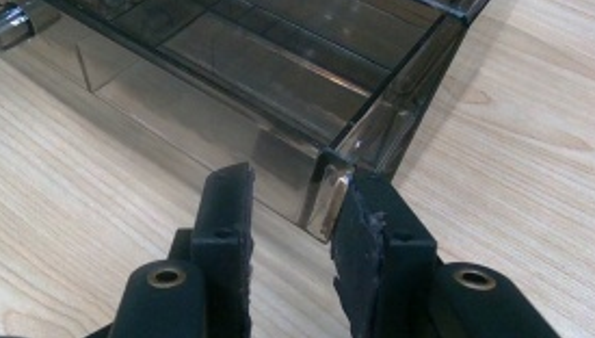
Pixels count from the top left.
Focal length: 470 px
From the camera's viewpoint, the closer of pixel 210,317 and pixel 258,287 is pixel 210,317.
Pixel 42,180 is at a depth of 7.6 inches.
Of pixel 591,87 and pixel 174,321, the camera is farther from pixel 591,87.
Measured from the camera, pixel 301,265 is 7.3 inches away.
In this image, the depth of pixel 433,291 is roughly 2.9 inches.
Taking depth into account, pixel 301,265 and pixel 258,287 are 0.8 inches apart.
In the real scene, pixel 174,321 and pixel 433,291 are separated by 1.5 inches, point to point.
